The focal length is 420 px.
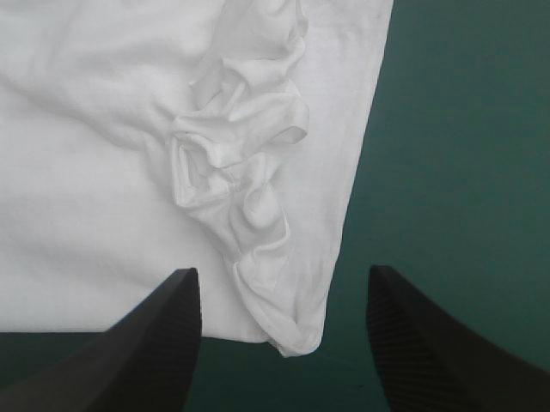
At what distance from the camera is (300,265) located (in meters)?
0.282

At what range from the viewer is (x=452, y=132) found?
0.915 ft

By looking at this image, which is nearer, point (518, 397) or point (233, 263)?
point (518, 397)

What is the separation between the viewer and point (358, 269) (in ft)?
0.933

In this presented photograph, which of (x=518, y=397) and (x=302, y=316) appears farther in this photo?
(x=302, y=316)

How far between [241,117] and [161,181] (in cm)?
6.8

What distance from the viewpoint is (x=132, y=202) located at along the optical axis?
28.4cm

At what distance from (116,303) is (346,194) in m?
0.170

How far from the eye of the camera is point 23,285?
11.30 inches

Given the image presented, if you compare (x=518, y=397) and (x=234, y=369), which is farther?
(x=234, y=369)

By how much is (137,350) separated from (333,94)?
228 mm

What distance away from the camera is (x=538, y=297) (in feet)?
0.924

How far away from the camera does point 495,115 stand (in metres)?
0.278

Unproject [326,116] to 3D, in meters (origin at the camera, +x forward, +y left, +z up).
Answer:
(0.279, -0.035, 0.046)

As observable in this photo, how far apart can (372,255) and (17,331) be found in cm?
24.5

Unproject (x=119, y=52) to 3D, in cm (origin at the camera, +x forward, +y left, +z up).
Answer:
(28.1, 10.1, 8.8)

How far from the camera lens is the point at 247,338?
11.25 inches
